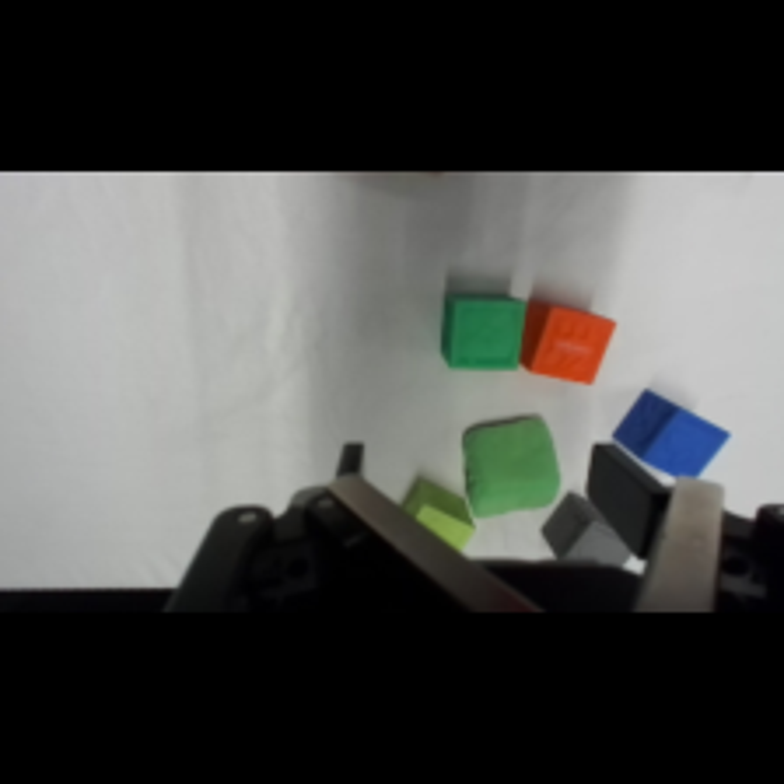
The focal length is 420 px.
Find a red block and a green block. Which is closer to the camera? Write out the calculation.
Red block: at (568, 344), depth ≈ 33.2 cm
Green block: at (512, 467), depth ≈ 37.9 cm
Depths: 33.2 < 37.9
Answer: red block
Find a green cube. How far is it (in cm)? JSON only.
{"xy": [439, 509], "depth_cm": 38.2}
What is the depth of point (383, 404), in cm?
39.7
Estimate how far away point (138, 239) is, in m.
0.345
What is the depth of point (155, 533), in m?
0.431
